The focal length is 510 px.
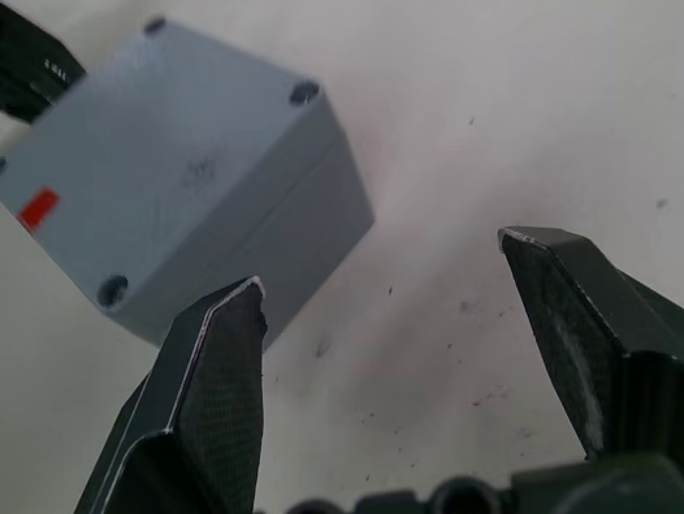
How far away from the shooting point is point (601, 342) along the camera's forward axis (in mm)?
66

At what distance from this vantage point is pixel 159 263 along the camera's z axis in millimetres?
102

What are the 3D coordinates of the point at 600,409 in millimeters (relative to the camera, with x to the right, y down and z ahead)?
(35, 21, 69)

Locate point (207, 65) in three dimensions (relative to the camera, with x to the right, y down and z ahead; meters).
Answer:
(-0.035, -0.050, 0.130)

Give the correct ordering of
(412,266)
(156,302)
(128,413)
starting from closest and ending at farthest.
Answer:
(128,413) → (156,302) → (412,266)

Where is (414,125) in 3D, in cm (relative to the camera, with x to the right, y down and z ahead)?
(2.4, -4.4, 16.9)

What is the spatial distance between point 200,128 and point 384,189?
64mm

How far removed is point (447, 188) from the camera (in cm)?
15.5

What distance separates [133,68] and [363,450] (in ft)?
0.389

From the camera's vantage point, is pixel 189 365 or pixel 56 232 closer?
pixel 189 365

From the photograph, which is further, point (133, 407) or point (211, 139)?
point (211, 139)

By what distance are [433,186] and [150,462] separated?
4.62 inches

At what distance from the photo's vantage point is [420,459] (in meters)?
0.117

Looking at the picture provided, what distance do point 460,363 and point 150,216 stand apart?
0.269 feet

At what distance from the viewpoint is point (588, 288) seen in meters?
0.071

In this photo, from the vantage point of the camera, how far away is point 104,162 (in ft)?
0.405

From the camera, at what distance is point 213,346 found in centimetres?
7.8

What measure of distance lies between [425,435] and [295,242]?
57 millimetres

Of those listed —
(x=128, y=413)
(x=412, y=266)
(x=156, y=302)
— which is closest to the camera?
(x=128, y=413)

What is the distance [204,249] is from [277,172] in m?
0.024

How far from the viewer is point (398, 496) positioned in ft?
0.215

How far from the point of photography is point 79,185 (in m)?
0.121

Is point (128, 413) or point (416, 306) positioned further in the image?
point (416, 306)
